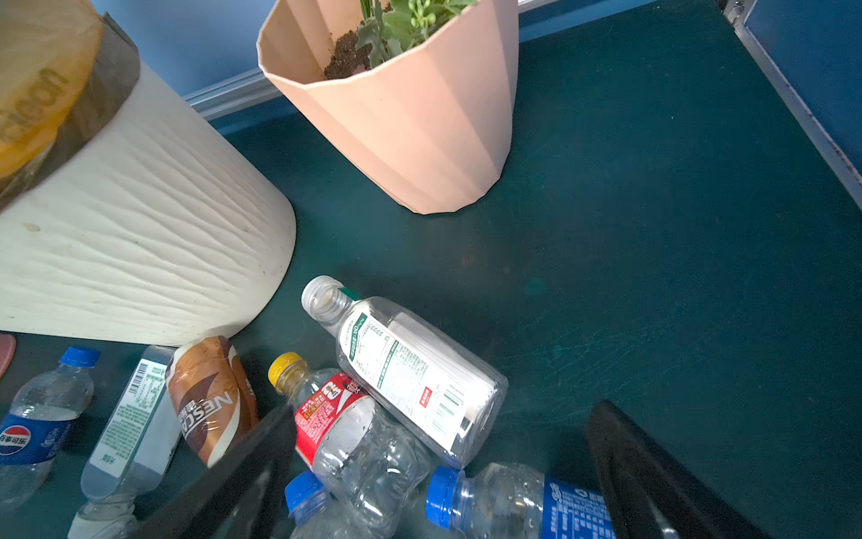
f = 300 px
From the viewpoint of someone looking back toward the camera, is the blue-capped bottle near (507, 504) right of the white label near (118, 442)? no
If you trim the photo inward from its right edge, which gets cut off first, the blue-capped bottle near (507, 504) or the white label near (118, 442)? the blue-capped bottle
